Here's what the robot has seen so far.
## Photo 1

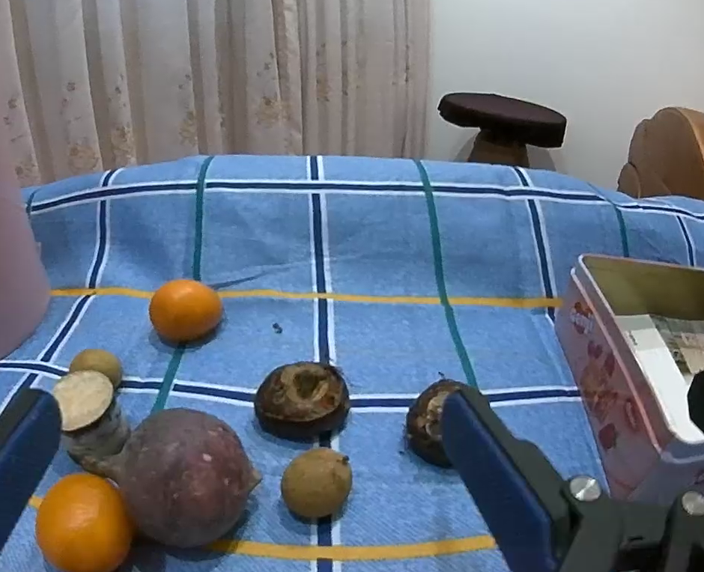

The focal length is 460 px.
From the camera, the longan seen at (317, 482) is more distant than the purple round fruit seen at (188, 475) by 2.7 centimeters.
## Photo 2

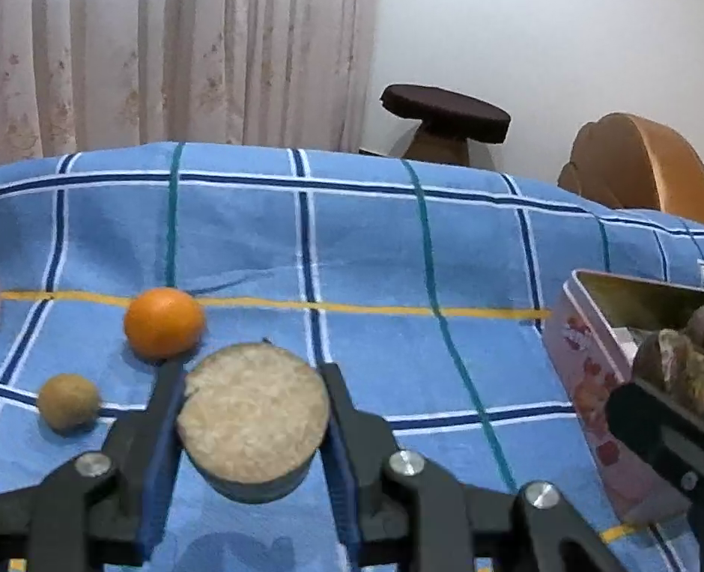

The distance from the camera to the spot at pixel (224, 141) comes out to 125.5 centimeters.
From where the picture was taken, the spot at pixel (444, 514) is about 7.0 centimeters away.
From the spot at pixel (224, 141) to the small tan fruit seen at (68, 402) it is 122.7 centimeters.
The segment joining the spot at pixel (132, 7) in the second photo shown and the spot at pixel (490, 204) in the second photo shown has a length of 96.7 centimeters.
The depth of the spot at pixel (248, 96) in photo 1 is 118.8 centimeters.
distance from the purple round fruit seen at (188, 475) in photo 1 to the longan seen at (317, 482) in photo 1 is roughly 4.8 centimeters
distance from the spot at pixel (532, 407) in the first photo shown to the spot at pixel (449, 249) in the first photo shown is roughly 11.9 centimeters
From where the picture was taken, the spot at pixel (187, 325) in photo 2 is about 20.5 centimeters away.
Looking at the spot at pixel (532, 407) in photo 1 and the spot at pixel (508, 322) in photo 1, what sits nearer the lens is the spot at pixel (532, 407) in photo 1.
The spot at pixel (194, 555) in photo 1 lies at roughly 14.0 centimeters from the camera.
